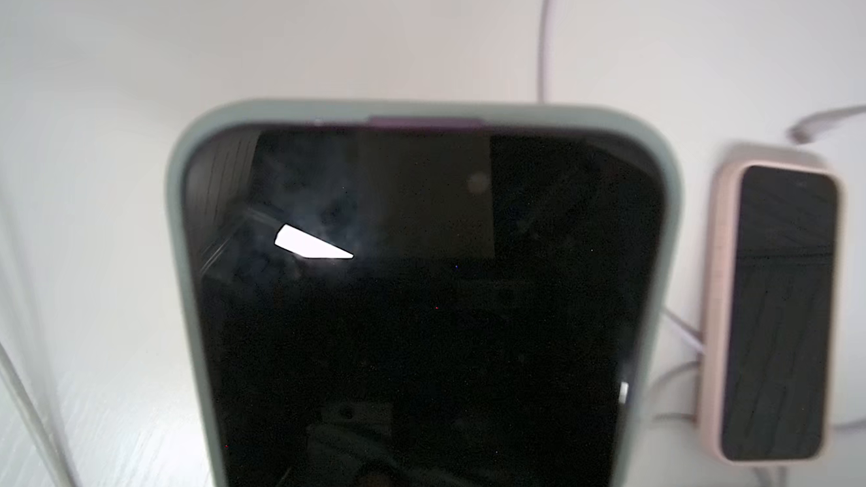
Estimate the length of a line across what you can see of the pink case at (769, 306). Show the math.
Real span ≈ 6.8 cm
Opposite edges: (702, 302), (835, 310)
Apparent span = √((835 − 702)² + (310 − 302)²) = 133 px
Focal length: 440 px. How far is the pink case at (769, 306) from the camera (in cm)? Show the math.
Depth = focal length × real span / apparent span = 440 × 6.8 / 133 = 22.5 cm
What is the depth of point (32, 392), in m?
0.188
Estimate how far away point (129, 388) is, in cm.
19.4
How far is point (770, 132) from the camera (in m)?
0.236
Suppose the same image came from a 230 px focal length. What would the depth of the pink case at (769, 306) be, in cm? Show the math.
Depth = focal length × real span / apparent span = 230 × 6.8 / 133 = 11.8 cm
